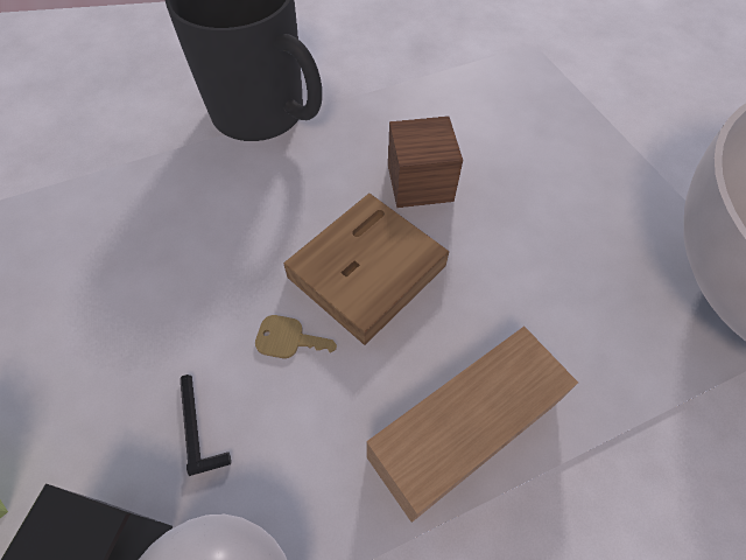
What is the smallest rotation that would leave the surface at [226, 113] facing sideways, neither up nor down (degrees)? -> 3 degrees
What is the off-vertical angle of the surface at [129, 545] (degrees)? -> 0 degrees
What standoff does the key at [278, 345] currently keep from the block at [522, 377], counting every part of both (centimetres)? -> 6cm
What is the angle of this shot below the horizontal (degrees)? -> 59 degrees
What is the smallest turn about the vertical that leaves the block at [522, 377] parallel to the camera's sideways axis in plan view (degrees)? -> 36 degrees
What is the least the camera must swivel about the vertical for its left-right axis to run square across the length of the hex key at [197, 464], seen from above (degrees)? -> 16 degrees
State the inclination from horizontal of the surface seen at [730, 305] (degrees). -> 71 degrees
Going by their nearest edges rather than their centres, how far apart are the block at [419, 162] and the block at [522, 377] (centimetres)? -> 11cm
